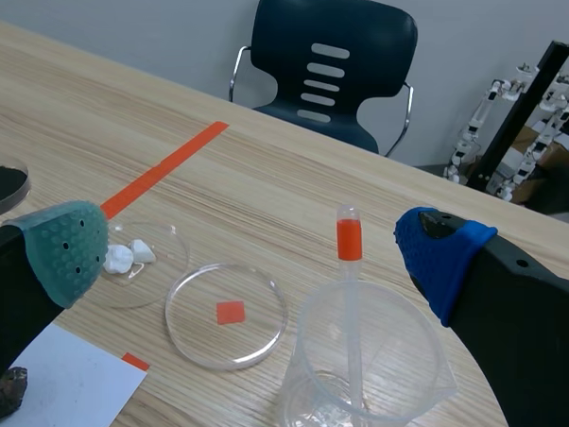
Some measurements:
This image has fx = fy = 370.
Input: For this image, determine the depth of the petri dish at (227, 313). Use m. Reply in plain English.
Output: The distance between the lens and the petri dish at (227, 313) is 0.286m.
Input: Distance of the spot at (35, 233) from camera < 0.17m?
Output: yes
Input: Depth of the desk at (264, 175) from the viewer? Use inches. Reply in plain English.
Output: Seen from the camera, the desk at (264, 175) lies at a depth of 17.0in.
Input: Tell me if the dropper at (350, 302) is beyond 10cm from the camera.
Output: yes
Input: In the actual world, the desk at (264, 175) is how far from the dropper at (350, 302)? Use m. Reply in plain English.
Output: The segment joining the desk at (264, 175) and the dropper at (350, 302) has a length of 0.251m.
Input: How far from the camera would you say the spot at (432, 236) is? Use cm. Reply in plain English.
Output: From where the picture was taken, the spot at (432, 236) is about 9.9cm away.
